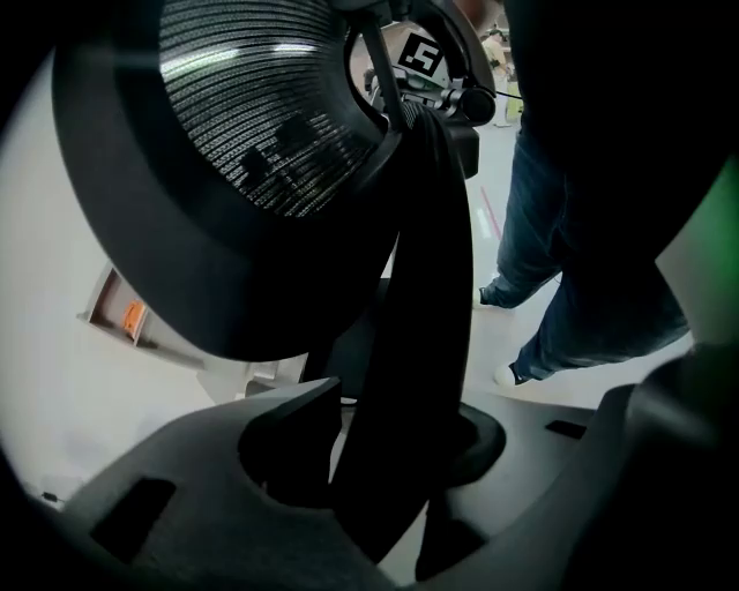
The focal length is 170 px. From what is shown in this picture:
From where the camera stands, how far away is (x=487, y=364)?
0.77m

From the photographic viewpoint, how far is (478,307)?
3.047ft

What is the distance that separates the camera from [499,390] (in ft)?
2.24
